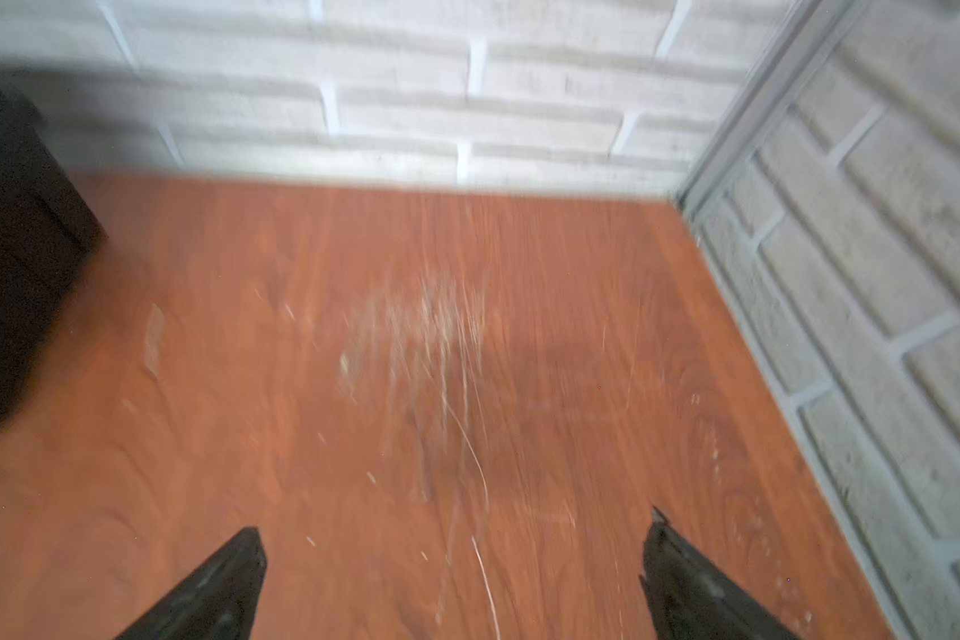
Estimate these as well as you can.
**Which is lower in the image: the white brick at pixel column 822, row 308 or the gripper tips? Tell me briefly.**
The gripper tips are lower in the image.

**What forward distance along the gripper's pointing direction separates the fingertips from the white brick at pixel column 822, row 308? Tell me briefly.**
Something like 9.1 inches.

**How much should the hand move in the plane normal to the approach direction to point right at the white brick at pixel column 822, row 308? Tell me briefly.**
Shift 11.6 inches to the right and 1.3 inches down.

